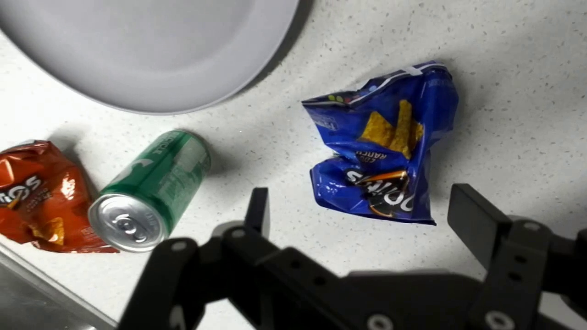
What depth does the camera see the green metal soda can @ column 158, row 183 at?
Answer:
24 centimeters
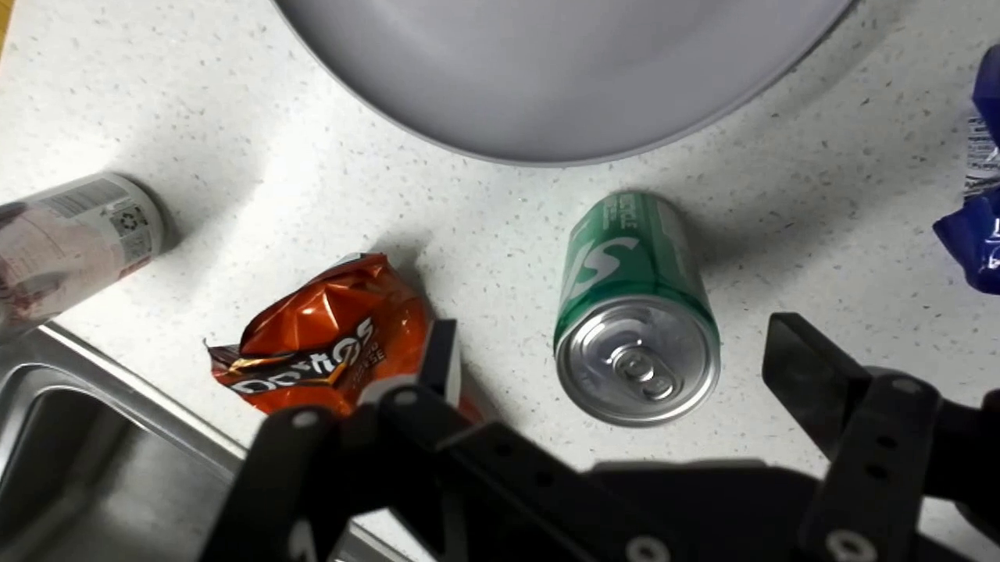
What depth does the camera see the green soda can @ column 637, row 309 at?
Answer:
18 centimeters
